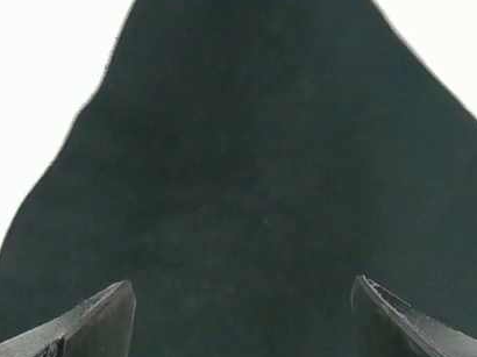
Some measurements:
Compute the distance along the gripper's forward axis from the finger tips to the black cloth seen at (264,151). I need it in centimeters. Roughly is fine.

10 centimeters.

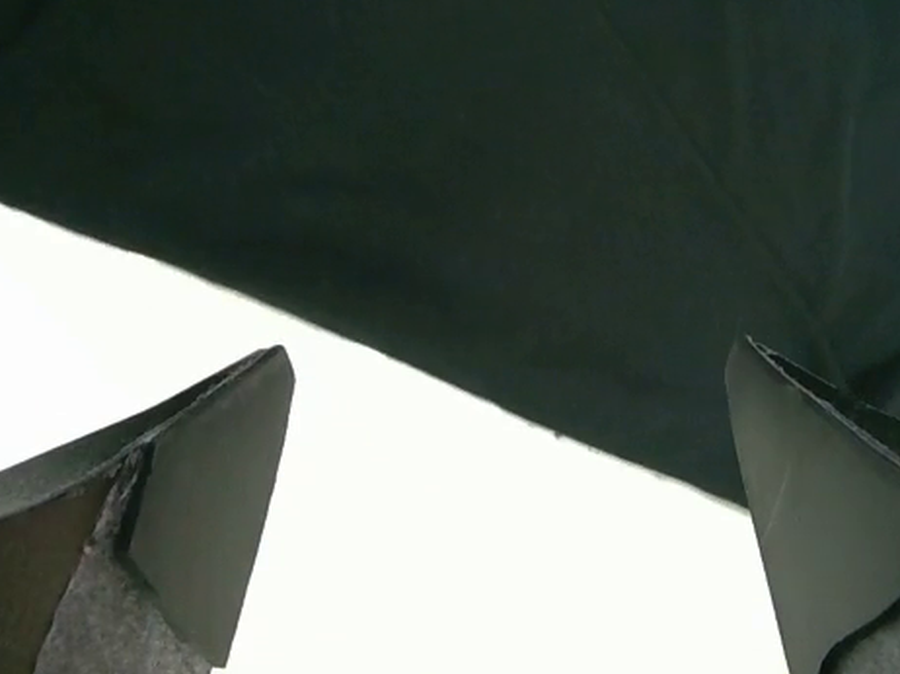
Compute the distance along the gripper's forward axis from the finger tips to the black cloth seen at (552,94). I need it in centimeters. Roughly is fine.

13 centimeters.

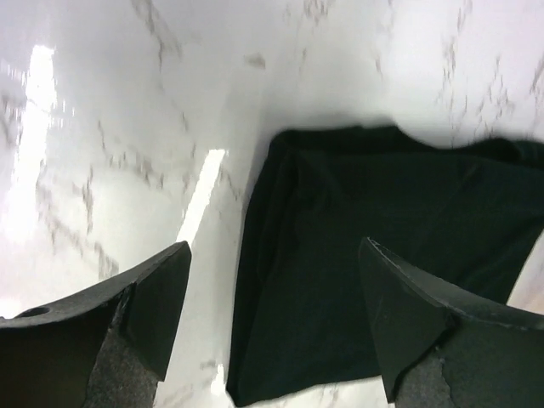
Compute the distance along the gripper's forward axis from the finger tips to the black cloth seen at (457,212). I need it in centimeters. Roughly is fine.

8 centimeters.

